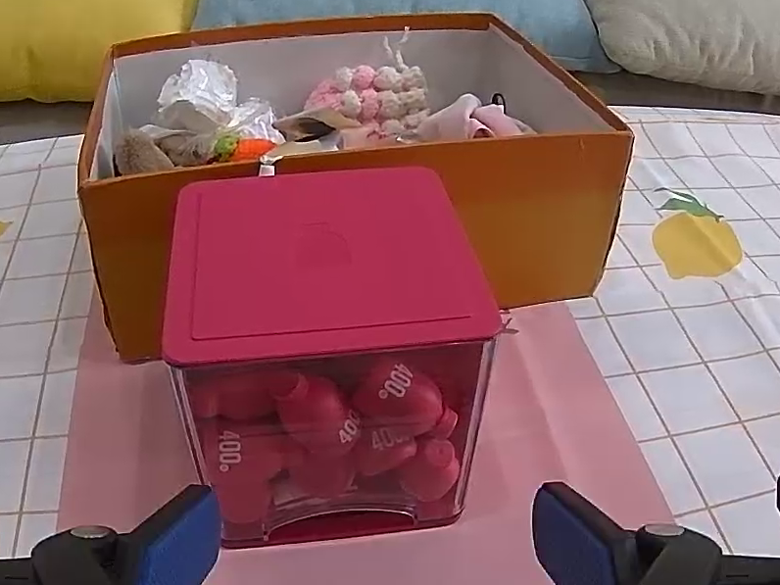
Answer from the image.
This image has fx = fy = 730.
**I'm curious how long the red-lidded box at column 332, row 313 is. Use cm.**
16.2cm

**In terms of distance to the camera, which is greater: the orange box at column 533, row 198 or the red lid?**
The orange box

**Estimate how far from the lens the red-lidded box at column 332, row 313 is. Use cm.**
25.4cm

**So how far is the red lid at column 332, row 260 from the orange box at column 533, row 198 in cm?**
15.3cm

